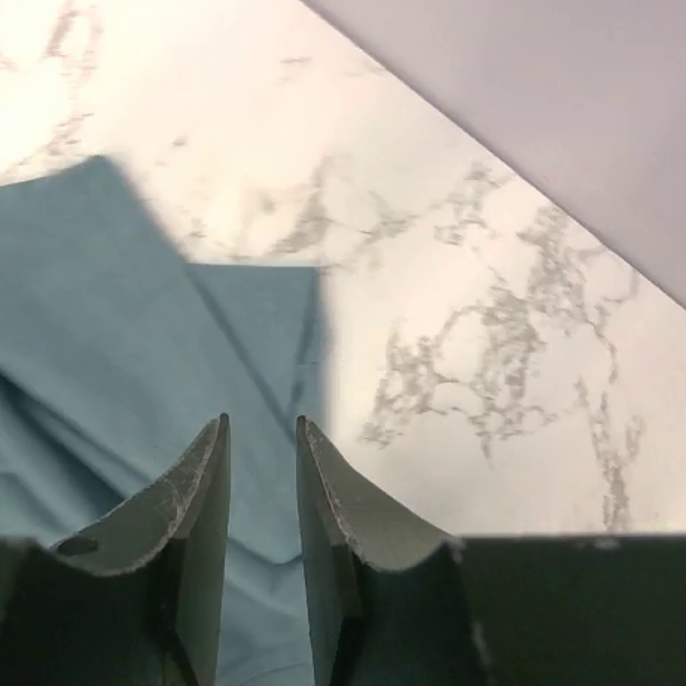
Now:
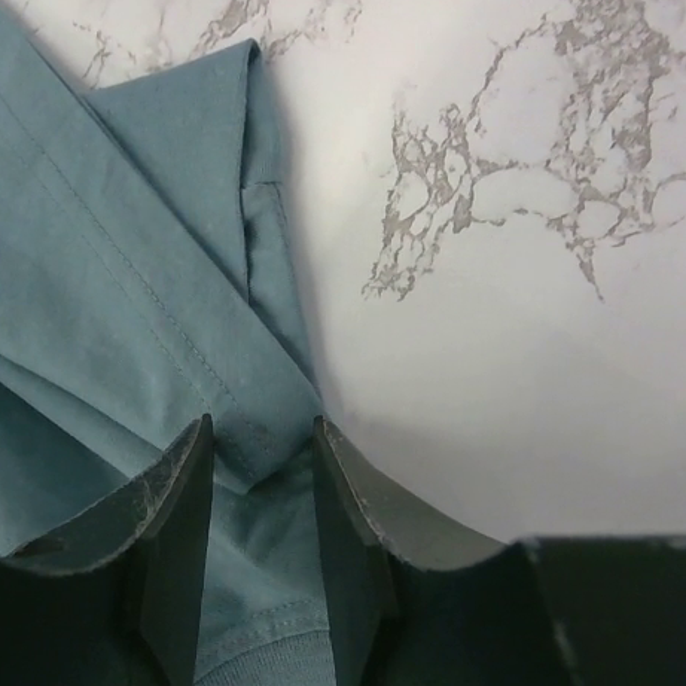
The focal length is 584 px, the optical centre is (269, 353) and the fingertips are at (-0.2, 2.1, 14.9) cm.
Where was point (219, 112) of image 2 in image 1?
[291, 310]
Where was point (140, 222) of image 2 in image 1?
[221, 367]
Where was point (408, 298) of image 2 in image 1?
[386, 448]
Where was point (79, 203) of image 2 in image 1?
[175, 341]
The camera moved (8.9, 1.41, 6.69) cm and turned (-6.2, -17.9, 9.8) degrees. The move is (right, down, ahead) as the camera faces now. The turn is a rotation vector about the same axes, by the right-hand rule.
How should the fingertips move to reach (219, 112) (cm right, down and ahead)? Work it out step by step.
Same point in image 1: (291, 310)
Lens distortion: small
With the camera's turn undone = (291, 310) rotated by (6.2, 17.9, -9.8) degrees = (469, 221)
Disparity in x = 469 - 219 = 250 px
Pixels from centre = 469 - 269 = 200 px
Depth = (focal length × move right - pixels from centre × move ahead) / disparity = (584 × 8.9 - 200 × 6.69) / 250 = (5197.6 - 1338) / 250 = 3859.6 / 250 = 15.4 cm
Right of the camera = (x - centre x) × depth / focal length = (219 - 269) × 15.4 / 584 = -1.3 cm
Down from the camera = (y - centre y) × depth / focal length = (112 - 353) × 15.4 / 584 = -6.4 cm
From the fingertips = (right, down, depth) - fingertips = (-1.3, -6.4, 15.4) - (-0.2, 2.1, 14.9) = (-1.1, -8.5, 0.5) cm
Is that point where the fingertips would close? no
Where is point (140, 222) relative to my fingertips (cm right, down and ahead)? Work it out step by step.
Same point in image 1: (221, 367)
Lens distortion: small
With the camera's turn undone = (221, 367) rotated by (6.2, 17.9, -9.8) degrees = (403, 295)
Disparity in x = 403 - 140 = 263 px
Pixels from centre = 403 - 269 = 134 px
Depth = (focal length × move right - pixels from centre × move ahead) / disparity = (584 × 8.9 - 134 × 6.69) / 263 = (5197.6 - 896.46) / 263 = 4301.14 / 263 = 16.4 cm
Right of the camera = (x - centre x) × depth / focal length = (140 - 269) × 16.4 / 584 = -3.6 cm
Down from the camera = (y - centre y) × depth / focal length = (222 - 353) × 16.4 / 584 = -3.7 cm
From the fingertips = (right, down, depth) - fingertips = (-3.6, -3.7, 16.4) - (-0.2, 2.1, 14.9) = (-3.4, -5.8, 1.5) cm
Is that point where the fingertips would close? no
